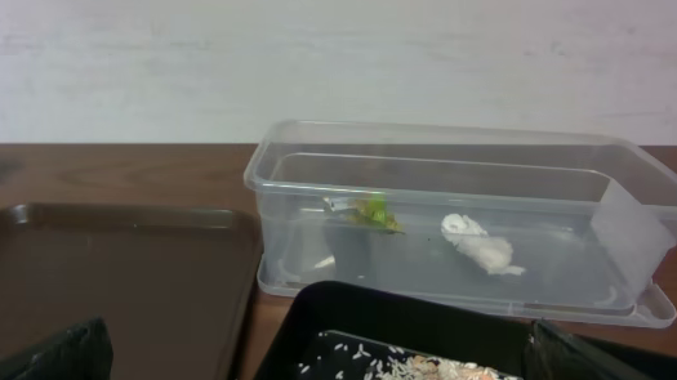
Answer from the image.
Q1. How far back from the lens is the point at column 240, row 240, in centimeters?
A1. 40.3 cm

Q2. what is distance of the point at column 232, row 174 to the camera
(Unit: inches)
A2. 20.7 in

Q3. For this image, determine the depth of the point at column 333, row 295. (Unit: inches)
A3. 11.6 in

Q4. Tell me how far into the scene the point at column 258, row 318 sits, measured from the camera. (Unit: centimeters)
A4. 31.9 cm

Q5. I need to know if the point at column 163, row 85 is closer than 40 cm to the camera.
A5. no

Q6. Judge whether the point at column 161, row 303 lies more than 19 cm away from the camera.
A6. yes

